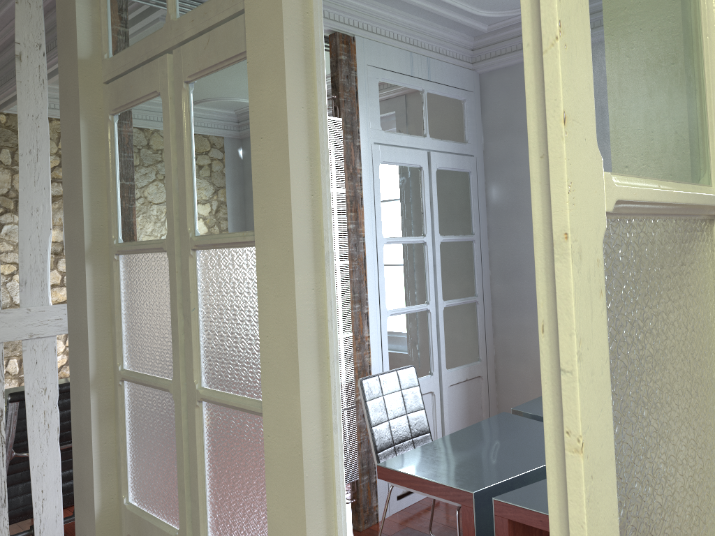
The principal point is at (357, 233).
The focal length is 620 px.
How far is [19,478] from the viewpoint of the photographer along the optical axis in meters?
2.69

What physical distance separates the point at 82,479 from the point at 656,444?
208 cm

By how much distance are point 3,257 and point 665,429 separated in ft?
17.3

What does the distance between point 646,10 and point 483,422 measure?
2735 mm

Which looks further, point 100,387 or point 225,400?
point 100,387

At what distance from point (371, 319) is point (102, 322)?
1729mm

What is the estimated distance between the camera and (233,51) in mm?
1601

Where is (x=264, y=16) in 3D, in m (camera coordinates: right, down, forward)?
(-0.21, -0.48, 1.37)

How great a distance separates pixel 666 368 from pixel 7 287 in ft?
17.3

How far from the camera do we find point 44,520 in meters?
2.35

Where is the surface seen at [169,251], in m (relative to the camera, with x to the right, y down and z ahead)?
(-0.56, 0.05, 1.85)

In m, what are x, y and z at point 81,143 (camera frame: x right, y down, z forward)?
(-0.94, -0.31, 2.10)

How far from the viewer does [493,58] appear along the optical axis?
14.2 feet

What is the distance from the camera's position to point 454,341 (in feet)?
13.5

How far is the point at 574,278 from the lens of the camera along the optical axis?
1.50 ft

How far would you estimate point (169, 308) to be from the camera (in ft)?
6.20

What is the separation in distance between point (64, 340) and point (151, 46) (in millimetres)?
4018

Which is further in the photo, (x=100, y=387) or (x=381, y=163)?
(x=381, y=163)

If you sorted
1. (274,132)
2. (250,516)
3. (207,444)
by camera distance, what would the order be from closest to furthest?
(274,132)
(250,516)
(207,444)

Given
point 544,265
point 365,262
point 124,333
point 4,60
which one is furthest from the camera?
point 4,60

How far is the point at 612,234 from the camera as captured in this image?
1.81ft

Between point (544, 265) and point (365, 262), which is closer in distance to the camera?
point (544, 265)

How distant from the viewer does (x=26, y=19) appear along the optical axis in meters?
2.40
